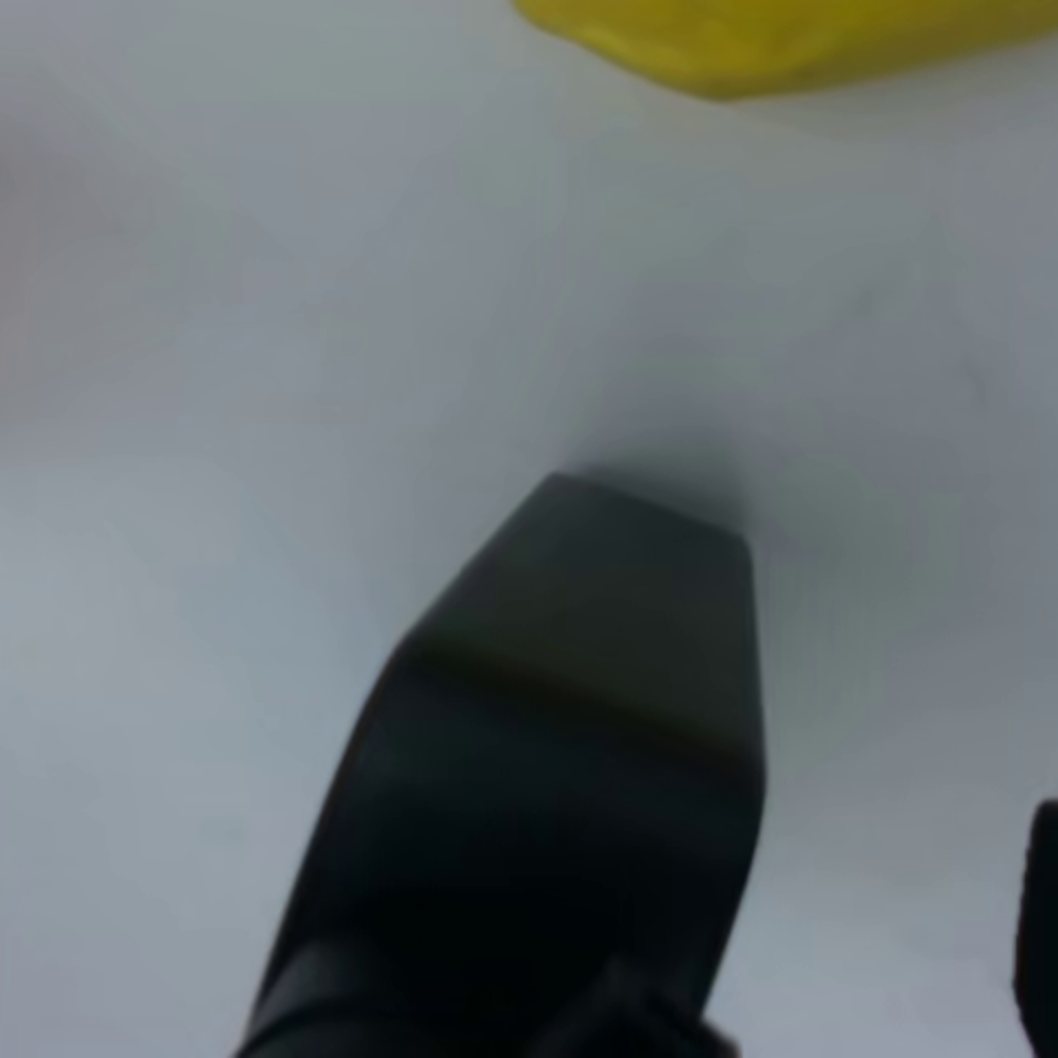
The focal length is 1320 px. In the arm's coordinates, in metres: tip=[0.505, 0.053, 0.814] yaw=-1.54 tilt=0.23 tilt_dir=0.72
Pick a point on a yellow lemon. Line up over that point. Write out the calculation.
Yellow lemon: at (792, 34)
Going straight down, the gripper lands at: (509, 880)
Gap right in the image ≈ 0.024 m
Gap up in the image ≈ 0.077 m
Image right, in the arm's axes = (cos(yaw), sin(yaw)) = (cos(-1.54), sin(-1.54)) = (0.031, -1.000)
Image up, in the arm's axes = (-sin(yaw), cos(yaw)) = (1.000, 0.031)
Move = gap right · image right + gap up · image up = 0.024 · (0.031, -1.000) + 0.077 · (1.000, 0.031) = (0.078, -0.022) m
Target = tip + move = (0.505, 0.053) + (0.078, -0.022) = (0.583, 0.031) m
Distance to move = √(0.078² + (-0.022)²) = 0.081 m
Lined up to begin with (within 0.02 m)? 0.081 ≥ 0.02, so no
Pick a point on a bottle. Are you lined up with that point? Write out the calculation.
Bottle: at (549, 750)
Going straight down, the gripper lands at: (509, 880)
Gap right in the image ≈ 0.003 m
Gap up in the image ≈ 0.015 m
Image right, in the arm's axes = (cos(yaw), sin(yaw)) = (cos(-1.54), sin(-1.54)) = (0.031, -1.000)
Image up, in the arm's axes = (-sin(yaw), cos(yaw)) = (1.000, 0.031)
Move = gap right · image right + gap up · image up = 0.003 · (0.031, -1.000) + 0.015 · (1.000, 0.031) = (0.015, -0.003) m
Target = tip + move = (0.505, 0.053) + (0.015, -0.003) = (0.520, 0.050) m
Distance to move = √(0.015² + (-0.003)²) = 0.015 m
Lined up (within 0.02 m)? 0.015 < 0.02, so yes
